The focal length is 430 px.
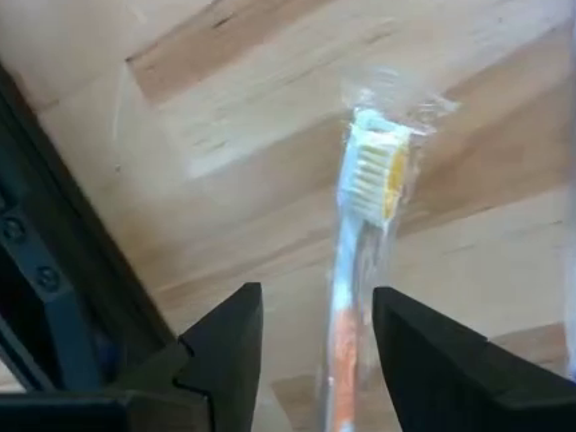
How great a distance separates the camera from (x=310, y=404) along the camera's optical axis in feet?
0.582

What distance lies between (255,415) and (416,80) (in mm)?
151

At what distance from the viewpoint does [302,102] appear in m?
0.129

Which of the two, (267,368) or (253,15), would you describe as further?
(267,368)

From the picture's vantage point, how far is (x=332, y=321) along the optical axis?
157mm

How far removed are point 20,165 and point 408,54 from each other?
127mm

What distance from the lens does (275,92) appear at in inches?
5.11

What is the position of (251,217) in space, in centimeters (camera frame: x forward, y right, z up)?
(14.9, -1.2, -0.1)

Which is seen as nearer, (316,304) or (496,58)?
(496,58)

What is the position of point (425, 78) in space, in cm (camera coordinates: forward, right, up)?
(11.8, 3.7, 3.7)

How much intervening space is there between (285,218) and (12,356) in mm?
139

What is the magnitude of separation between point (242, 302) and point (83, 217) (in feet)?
0.310

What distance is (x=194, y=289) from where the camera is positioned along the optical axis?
0.553ft

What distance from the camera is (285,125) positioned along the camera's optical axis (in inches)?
5.24

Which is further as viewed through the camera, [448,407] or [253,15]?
[253,15]

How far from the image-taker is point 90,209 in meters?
0.163

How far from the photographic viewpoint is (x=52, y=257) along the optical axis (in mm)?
144
